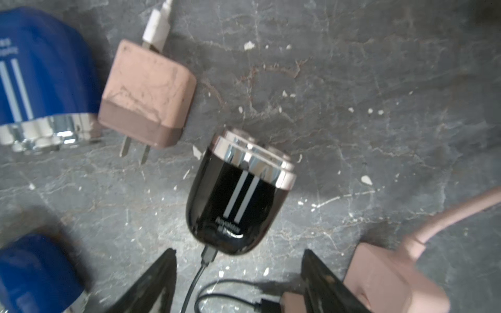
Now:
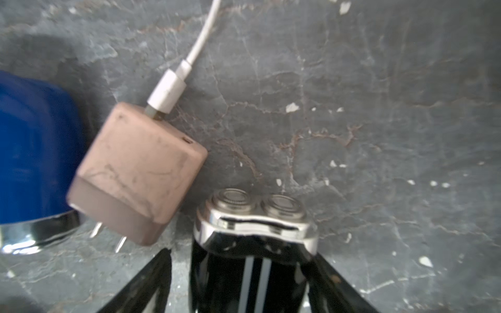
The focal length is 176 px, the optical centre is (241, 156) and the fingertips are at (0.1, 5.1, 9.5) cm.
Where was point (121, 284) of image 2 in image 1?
[117, 196]
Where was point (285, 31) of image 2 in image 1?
out of view
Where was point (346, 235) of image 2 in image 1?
[298, 156]
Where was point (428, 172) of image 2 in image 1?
[365, 101]
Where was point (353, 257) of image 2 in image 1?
[304, 175]
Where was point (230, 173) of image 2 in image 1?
[201, 101]
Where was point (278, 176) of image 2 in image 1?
[239, 105]
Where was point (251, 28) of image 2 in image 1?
out of view
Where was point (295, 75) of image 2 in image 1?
[251, 17]
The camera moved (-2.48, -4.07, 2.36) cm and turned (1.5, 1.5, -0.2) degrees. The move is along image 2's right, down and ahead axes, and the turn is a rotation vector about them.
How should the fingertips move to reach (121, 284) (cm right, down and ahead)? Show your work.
In image 1: (117, 196)
Lens distortion: small
Corrected for the turn = (117, 196) rotated by (-1.5, -1.5, 0.2) degrees = (109, 201)
Parallax in y = 201 - 284 = -83 px
Pixels from centre = 201 - 156 = 45 px
Depth = (focal length * move down - pixels from centre * move ahead) / parallax = (176 * (-4.07) - 45 * 2.36) / (-83) = (-716.32 - 106.2) / (-83) = -822.52 / (-83) = 9.9 cm
Right of the camera ≈ -6.7 cm
Down from the camera ≈ 6.8 cm
From the fingertips = (right, down, depth) - fingertips = (-6.7, 6.8, 9.9) - (0.1, 5.1, 9.5) = (-6.8, 1.7, 0.4) cm
Between the fingers? no
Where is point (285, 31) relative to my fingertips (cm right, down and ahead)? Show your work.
In image 1: out of view, so can't triangulate
Estimated depth ≈ 8.8 cm
Right of the camera ≈ 2.2 cm
Down from the camera ≈ -5.9 cm
From the fingertips = (right, down, depth) - fingertips = (2.2, -5.9, 8.8) - (0.1, 5.1, 9.5) = (2.1, -11.0, -0.7) cm
Between the fingers? no
